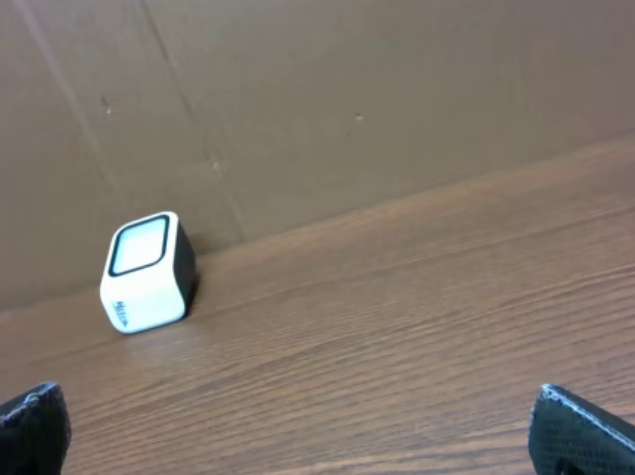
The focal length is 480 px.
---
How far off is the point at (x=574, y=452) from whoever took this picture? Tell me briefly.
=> 81 millimetres.
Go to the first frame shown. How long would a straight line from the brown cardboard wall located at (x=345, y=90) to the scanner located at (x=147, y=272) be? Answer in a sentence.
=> I'd say 311 millimetres.
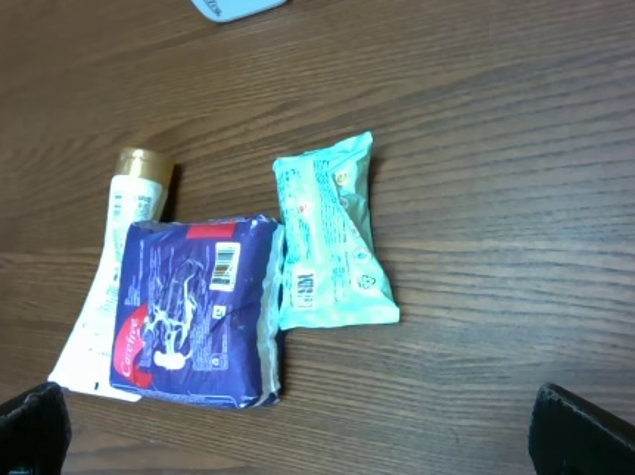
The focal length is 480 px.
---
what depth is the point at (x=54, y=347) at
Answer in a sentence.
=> The point at (x=54, y=347) sits about 452 millimetres away.
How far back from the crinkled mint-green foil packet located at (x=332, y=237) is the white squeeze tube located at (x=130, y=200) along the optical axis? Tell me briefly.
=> About 63 millimetres further away.
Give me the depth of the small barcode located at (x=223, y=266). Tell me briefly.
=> Depth: 318 millimetres.
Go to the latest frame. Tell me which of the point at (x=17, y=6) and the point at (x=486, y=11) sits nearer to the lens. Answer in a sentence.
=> I'd say the point at (x=486, y=11).
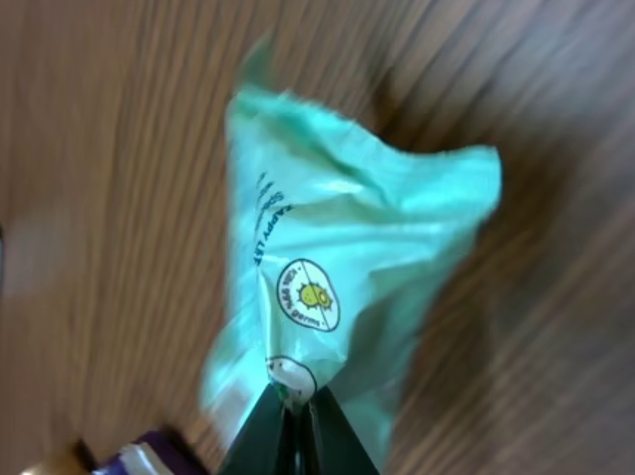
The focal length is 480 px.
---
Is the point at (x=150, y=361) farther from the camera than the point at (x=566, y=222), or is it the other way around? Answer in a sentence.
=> It's the point at (x=150, y=361).
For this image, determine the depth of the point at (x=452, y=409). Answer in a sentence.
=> The camera is 176 millimetres from the point at (x=452, y=409).
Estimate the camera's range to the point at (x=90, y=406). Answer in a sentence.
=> It's about 338 millimetres away.
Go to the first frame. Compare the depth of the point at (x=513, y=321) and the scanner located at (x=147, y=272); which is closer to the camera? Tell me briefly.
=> The point at (x=513, y=321).
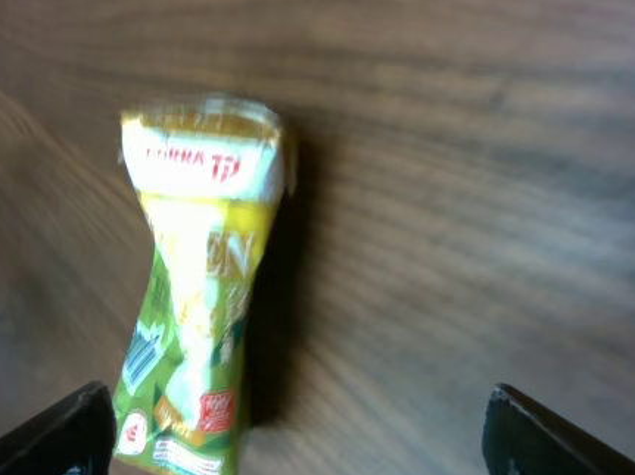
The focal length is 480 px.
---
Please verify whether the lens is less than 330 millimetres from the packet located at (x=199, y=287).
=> Yes
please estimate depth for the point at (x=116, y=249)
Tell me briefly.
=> Estimated at 260 millimetres.
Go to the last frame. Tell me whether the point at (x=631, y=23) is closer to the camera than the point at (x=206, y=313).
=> Yes
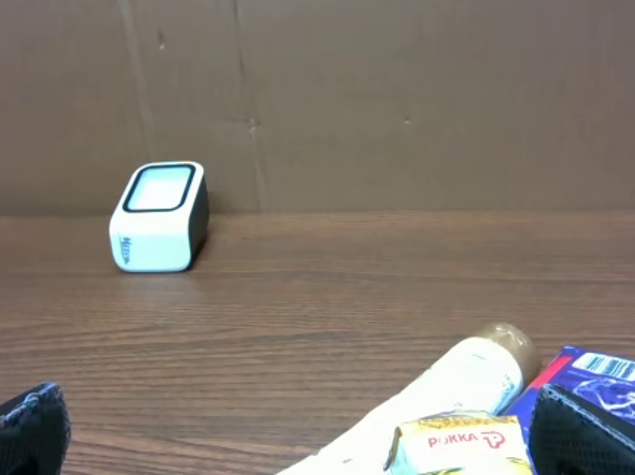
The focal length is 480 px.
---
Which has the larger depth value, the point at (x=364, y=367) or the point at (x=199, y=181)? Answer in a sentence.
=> It's the point at (x=199, y=181).
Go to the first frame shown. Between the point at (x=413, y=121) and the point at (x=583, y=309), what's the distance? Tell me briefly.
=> Best guess: 309 millimetres.
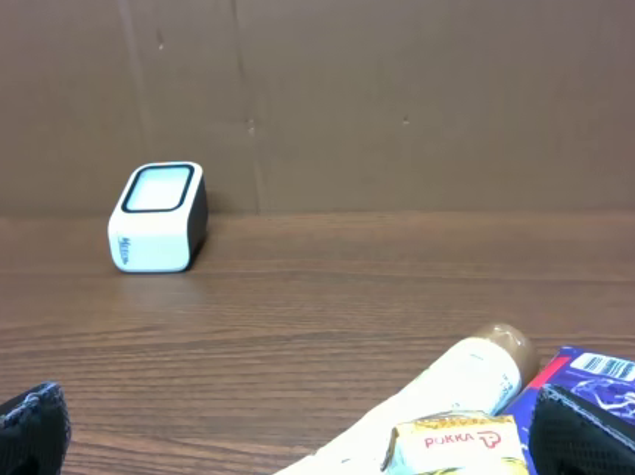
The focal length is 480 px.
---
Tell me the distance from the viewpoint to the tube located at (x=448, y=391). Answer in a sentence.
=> The depth is 280 millimetres.
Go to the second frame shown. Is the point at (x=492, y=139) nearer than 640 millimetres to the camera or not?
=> Yes
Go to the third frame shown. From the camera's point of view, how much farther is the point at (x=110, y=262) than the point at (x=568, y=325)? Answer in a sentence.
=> My estimate is 130 millimetres.
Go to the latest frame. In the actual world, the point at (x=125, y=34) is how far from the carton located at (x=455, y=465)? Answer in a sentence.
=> It comes to 593 millimetres.
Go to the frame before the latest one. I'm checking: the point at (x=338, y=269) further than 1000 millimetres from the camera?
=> No
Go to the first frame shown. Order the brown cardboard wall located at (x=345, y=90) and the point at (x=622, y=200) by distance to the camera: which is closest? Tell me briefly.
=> the point at (x=622, y=200)
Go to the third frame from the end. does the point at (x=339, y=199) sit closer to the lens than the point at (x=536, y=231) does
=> No
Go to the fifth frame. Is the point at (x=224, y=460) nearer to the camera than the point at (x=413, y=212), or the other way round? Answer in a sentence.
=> The point at (x=224, y=460) is nearer.
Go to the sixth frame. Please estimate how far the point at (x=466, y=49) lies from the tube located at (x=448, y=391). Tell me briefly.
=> Roughly 409 millimetres in a straight line.
